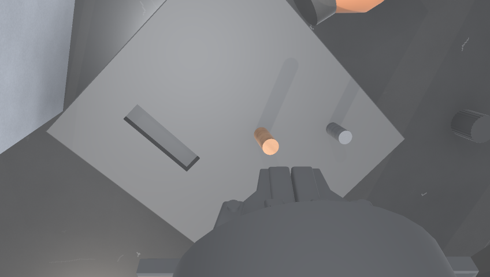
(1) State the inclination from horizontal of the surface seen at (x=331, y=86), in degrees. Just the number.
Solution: 0
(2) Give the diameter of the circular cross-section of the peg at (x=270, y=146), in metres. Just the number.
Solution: 0.009
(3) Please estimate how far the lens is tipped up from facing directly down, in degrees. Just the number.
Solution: 19
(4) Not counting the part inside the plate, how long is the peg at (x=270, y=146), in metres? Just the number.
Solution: 0.023
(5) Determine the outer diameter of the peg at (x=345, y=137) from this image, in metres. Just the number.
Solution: 0.008
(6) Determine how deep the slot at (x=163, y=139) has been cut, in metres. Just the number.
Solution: 0.008
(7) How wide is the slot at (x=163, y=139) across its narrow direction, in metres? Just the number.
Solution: 0.011
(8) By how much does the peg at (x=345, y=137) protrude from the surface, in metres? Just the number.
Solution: 0.018
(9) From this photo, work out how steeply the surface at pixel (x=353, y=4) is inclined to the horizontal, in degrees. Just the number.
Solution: 56
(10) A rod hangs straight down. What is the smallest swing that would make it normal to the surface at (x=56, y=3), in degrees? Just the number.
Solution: 90
